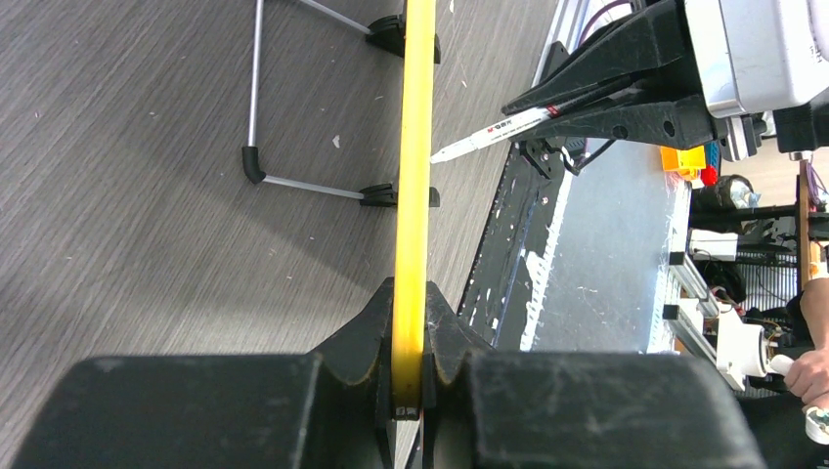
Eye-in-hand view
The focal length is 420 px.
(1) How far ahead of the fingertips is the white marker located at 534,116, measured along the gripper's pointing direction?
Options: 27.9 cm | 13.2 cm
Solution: 13.2 cm
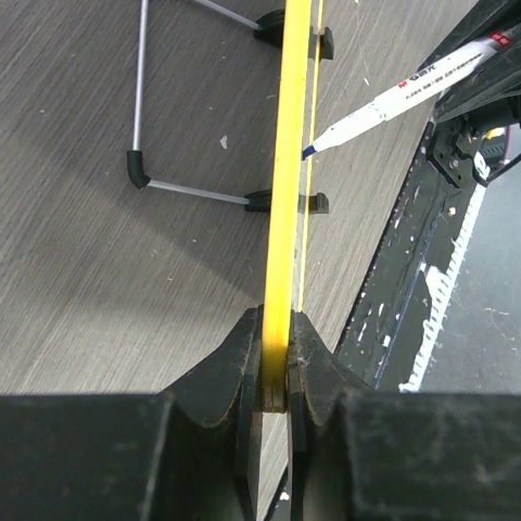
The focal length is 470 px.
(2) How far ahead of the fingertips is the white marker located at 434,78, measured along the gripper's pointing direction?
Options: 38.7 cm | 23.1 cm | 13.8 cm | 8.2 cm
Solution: 8.2 cm
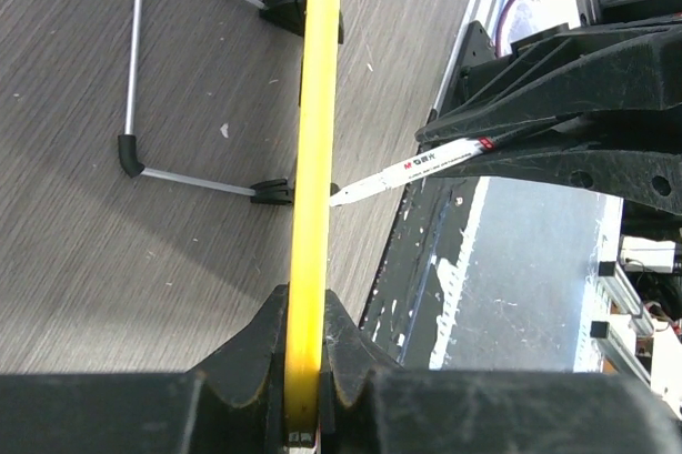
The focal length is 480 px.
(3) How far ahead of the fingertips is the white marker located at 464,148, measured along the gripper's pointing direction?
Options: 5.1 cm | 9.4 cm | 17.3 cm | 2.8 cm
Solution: 9.4 cm
